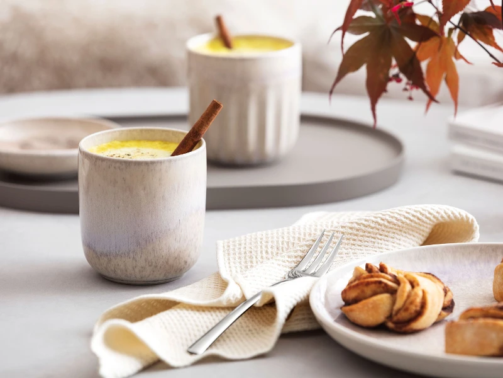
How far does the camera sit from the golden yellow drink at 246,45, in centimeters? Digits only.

94.6

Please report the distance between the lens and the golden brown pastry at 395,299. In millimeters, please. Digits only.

576

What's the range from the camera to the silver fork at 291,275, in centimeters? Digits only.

64.3

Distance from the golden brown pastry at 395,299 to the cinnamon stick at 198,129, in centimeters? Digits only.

16.3

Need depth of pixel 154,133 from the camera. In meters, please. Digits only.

0.699

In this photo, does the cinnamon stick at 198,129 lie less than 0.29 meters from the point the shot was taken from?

no

